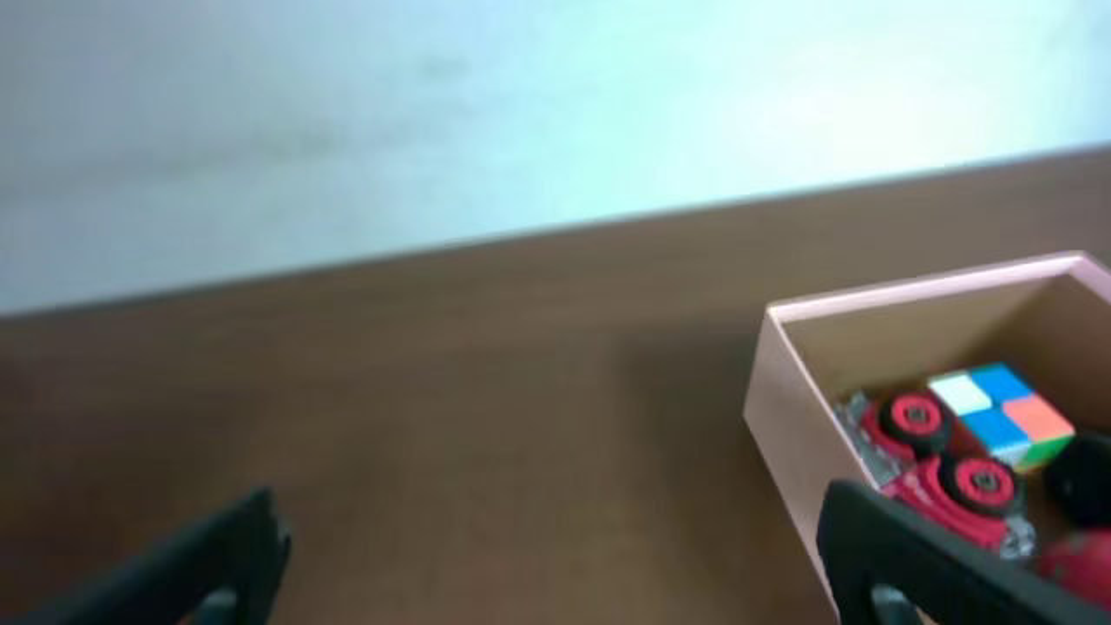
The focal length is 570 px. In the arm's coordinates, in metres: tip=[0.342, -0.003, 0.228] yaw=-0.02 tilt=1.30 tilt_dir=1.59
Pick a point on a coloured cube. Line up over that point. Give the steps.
Coloured cube: at (1028, 410)
Going straight down, the gripper lands: below the picture
Offset right in the picture ≈ 0.244 m
Offset up in the picture ≈ 0.151 m
Picture right, in the arm's axes = (cos(yaw), sin(yaw)) = (cos(-0.02), sin(-0.02)) = (1.000, -0.020)
Picture up, in the arm's axes = (-sin(yaw), cos(yaw)) = (0.020, 1.000)
Move = offset right × picture right + offset up × picture up = 0.244 × (1.000, -0.020) + 0.151 × (0.020, 1.000) = (0.247, 0.146) m
Goal = tip + move = (0.342, -0.003) + (0.247, 0.146) = (0.589, 0.143) m
Length of the move = √(0.247² + 0.146²) = 0.287 m
Lined up before moving (within 0.02 m)? 0.287 ≥ 0.02, so no
